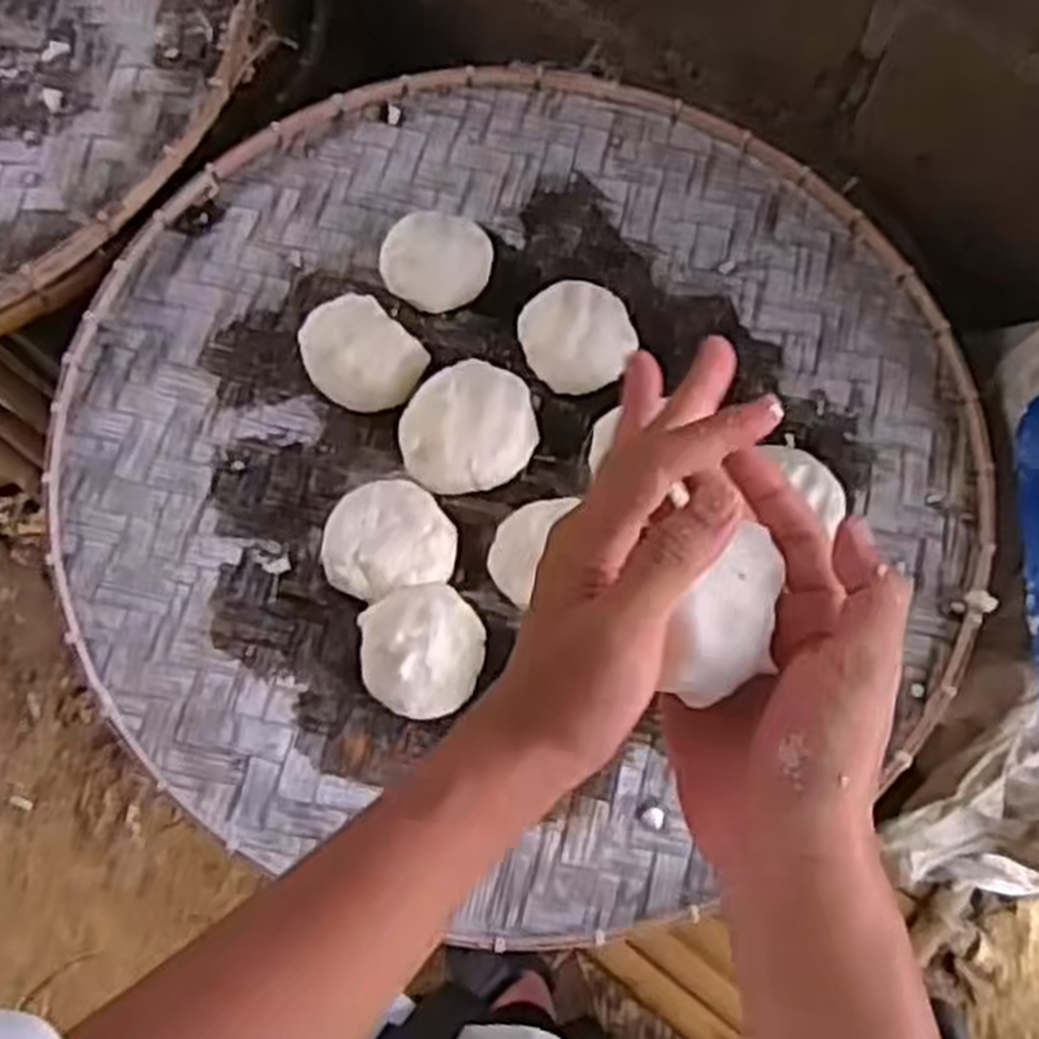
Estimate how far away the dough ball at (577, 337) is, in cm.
86.6
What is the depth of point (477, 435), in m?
0.816
